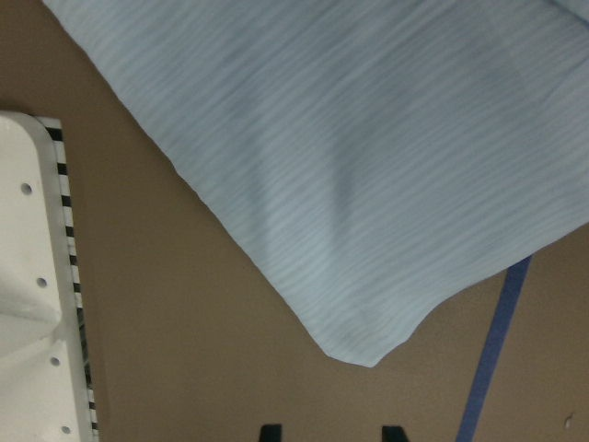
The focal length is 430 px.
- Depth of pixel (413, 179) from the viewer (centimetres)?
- ~16.8 cm
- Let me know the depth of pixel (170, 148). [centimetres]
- ~17.5 cm
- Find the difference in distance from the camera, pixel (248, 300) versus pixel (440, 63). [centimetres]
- ~5.1 cm
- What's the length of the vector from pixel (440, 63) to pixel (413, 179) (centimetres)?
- ~4.4 cm
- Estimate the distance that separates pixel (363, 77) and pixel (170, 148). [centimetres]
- ~8.2 cm
